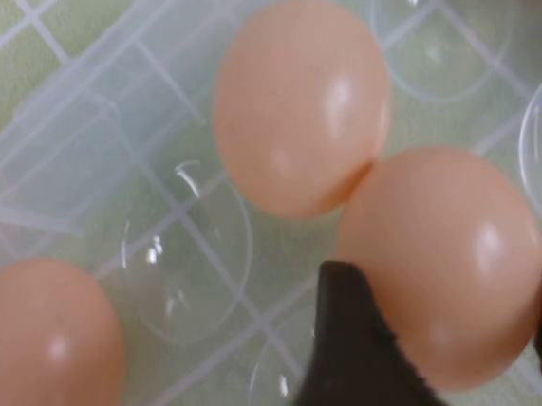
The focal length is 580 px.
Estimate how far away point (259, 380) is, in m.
0.17
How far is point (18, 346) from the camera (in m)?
0.14
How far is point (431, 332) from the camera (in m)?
0.11
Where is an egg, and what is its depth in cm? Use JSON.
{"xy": [446, 255], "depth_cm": 11.2}
